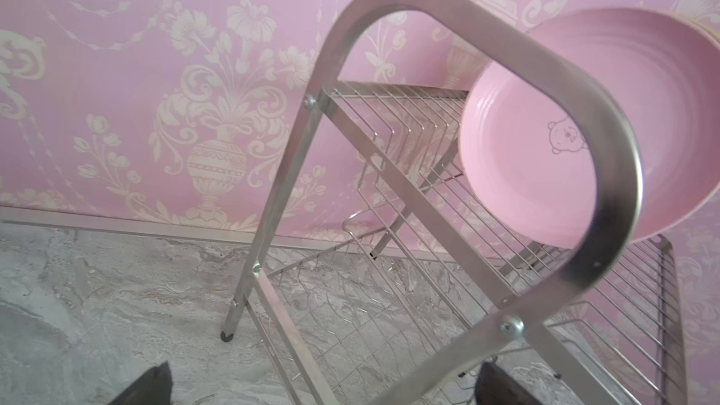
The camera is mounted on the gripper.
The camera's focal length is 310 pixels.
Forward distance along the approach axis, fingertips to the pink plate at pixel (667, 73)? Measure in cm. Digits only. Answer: 21.2
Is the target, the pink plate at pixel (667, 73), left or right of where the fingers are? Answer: right
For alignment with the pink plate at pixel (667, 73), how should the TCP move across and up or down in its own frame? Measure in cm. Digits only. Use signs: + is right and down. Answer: 28.9, -6.0
